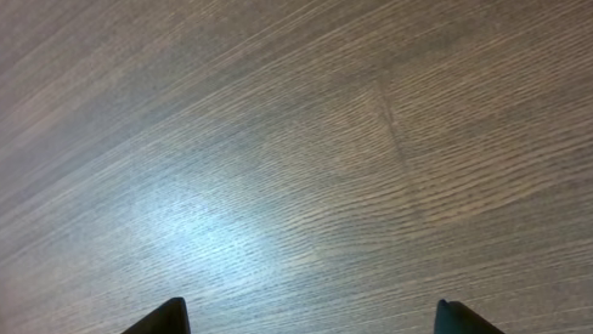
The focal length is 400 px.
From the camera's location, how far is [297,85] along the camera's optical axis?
0.913 ft

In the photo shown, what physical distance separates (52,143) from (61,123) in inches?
0.88

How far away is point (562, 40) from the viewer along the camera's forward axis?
20.9cm

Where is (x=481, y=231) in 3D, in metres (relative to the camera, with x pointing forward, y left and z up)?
(0.224, -0.109, -0.038)

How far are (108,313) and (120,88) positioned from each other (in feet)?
0.645

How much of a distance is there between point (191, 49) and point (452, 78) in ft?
0.658

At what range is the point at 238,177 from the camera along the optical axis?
296mm

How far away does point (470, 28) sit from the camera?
230 mm

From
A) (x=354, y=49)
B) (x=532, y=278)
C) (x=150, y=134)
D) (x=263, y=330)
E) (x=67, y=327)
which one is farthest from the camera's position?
(x=67, y=327)

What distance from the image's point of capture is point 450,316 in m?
0.084

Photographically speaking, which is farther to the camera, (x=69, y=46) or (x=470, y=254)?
(x=69, y=46)

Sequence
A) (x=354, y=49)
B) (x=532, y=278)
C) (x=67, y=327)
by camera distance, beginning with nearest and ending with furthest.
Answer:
(x=532, y=278), (x=354, y=49), (x=67, y=327)

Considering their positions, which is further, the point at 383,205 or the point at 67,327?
the point at 67,327

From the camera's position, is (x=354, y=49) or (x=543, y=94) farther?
(x=354, y=49)

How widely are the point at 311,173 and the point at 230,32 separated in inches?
4.99

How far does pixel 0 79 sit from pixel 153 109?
0.695 ft

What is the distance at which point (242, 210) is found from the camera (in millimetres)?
294

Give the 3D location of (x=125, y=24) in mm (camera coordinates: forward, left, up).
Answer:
(351, 147, 123)

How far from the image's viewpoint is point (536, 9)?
21.5 centimetres

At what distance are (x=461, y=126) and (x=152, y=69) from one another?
0.248 m

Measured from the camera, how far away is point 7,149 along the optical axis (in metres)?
0.416

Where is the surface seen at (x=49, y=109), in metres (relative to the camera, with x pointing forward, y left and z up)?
(0.390, 0.235, 0.054)

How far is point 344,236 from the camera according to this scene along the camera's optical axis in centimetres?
26.0
